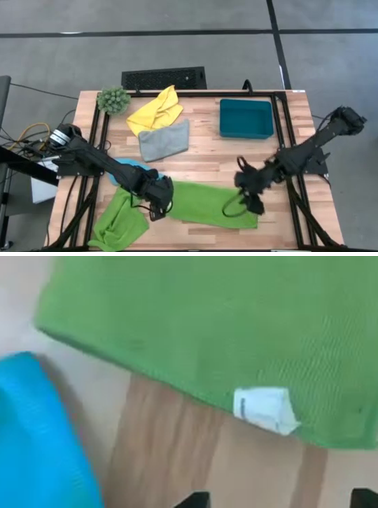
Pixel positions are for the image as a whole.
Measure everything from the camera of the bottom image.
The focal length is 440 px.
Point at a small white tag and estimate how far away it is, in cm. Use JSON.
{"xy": [263, 408], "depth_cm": 18.3}
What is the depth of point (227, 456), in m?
0.212
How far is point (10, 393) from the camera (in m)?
0.178
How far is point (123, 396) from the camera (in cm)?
20.0
